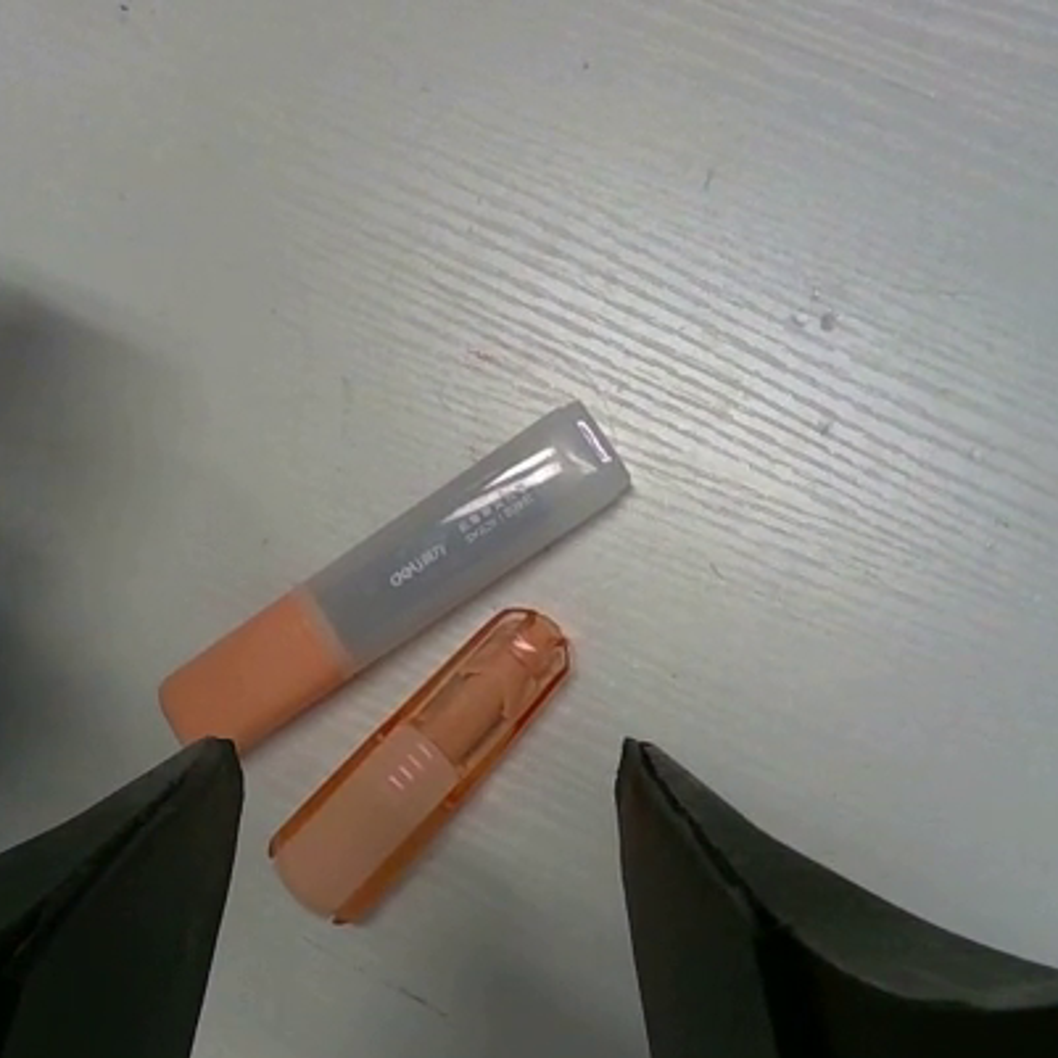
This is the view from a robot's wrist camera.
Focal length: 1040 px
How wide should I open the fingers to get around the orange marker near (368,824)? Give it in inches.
0.9 in.
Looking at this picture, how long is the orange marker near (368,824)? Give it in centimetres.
8.4 cm.
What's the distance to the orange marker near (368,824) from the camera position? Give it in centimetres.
23.0 cm.
